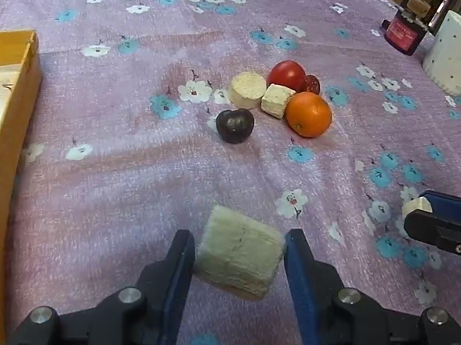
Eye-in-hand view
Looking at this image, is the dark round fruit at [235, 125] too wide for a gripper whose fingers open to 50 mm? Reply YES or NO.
NO.
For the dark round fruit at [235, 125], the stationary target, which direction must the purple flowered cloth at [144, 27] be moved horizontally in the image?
Right.
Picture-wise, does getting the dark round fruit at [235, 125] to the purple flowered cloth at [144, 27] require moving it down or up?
Up.
